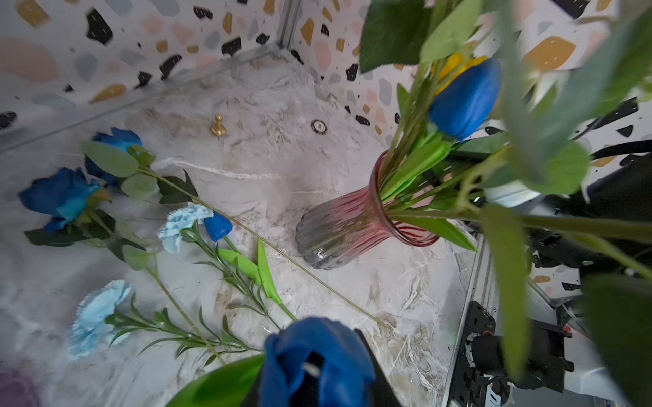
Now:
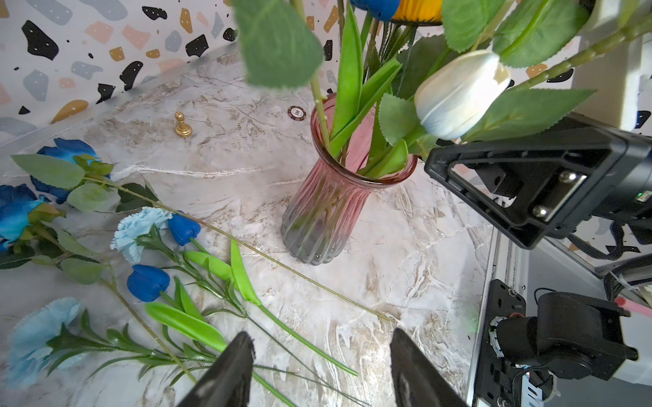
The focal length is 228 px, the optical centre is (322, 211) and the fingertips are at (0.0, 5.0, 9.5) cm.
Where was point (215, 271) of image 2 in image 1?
[243, 269]
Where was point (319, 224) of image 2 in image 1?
[339, 238]
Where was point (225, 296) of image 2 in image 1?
[250, 294]
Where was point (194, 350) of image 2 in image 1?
[227, 336]
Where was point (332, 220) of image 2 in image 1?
[351, 237]
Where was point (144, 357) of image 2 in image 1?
[183, 339]
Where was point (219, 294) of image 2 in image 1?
[245, 291]
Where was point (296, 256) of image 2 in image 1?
[312, 261]
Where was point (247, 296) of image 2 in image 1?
[270, 294]
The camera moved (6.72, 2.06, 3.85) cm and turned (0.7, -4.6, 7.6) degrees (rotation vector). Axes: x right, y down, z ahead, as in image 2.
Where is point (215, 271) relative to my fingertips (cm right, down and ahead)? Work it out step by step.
Same point in image 1: (243, 269)
Lens distortion: small
With the camera's turn undone = (243, 269) rotated by (-0.7, 4.6, -7.6) degrees = (271, 279)
Disparity in x = 271 - 215 = 56 px
Pixels from centre = 271 - 322 = -51 px
Depth = (focal length * move right - pixels from centre * move ahead) / disparity = (228 * 6.72 - (-51) * 3.85) / 56 = (1532.16 - (-196.35)) / 56 = 1728.51 / 56 = 30.9 cm
Right of the camera: about -14.4 cm
Down from the camera: about 7.6 cm
Offset = (right, down, depth) - fingertips = (-14.4, 7.6, 30.9) - (0.0, 5.0, 9.5) = (-14.4, 2.6, 21.4) cm
Would the fingertips close on that exact spot? no
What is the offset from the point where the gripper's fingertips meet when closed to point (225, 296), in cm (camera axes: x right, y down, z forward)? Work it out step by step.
Same point in image 1: (250, 294)
Lens distortion: small
With the camera's turn undone = (250, 294) rotated by (-0.7, 4.6, -7.6) degrees = (281, 303)
Disparity in x = 281 - 225 = 56 px
Pixels from centre = 281 - 322 = -41 px
Depth = (focal length * move right - pixels from centre * move ahead) / disparity = (228 * 6.72 - (-41) * 3.85) / 56 = (1532.16 - (-157.85)) / 56 = 1690.01 / 56 = 30.2 cm
Right of the camera: about -12.8 cm
Down from the camera: about 10.6 cm
Offset = (right, down, depth) - fingertips = (-12.8, 10.6, 30.2) - (0.0, 5.0, 9.5) = (-12.8, 5.6, 20.7) cm
Would the fingertips close on that exact spot? no
